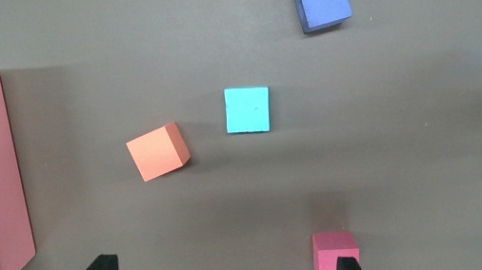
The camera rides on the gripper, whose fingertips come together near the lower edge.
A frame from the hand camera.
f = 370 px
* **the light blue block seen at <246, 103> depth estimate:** 49.3 centimeters
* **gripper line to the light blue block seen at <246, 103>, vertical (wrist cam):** Up 6.3 centimeters
